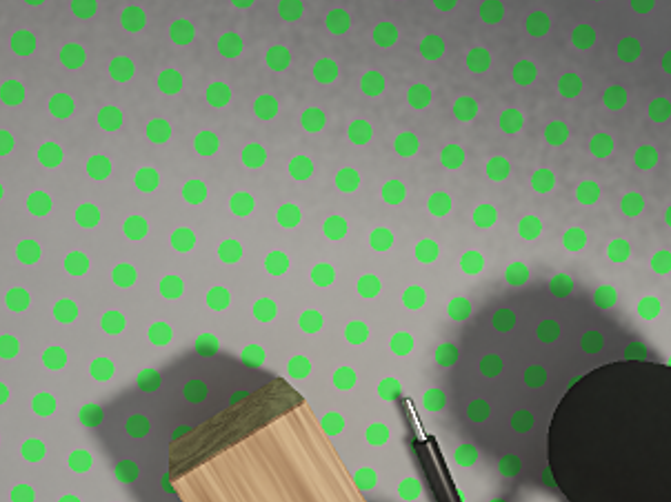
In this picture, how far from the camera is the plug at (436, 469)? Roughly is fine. Around 268 millimetres.
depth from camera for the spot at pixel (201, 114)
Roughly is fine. 259 millimetres, roughly.
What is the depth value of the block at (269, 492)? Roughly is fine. It's 211 millimetres away.
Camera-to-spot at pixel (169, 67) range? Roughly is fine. It's 256 millimetres away.
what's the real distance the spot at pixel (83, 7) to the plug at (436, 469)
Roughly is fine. roughly 215 millimetres
